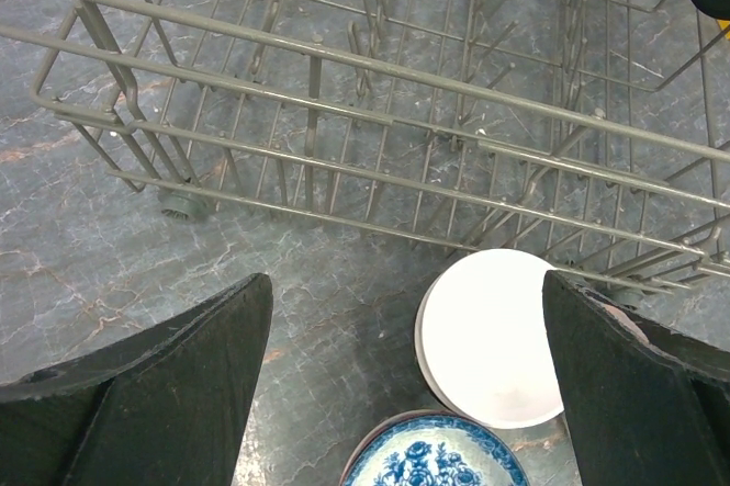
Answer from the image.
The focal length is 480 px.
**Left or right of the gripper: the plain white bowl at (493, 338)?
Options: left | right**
right

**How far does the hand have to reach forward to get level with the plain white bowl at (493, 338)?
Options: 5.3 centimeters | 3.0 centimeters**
5.3 centimeters

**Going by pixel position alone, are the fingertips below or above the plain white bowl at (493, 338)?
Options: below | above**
above

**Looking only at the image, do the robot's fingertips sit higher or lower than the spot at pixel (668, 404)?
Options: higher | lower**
higher

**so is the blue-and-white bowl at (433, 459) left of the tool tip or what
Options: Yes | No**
No

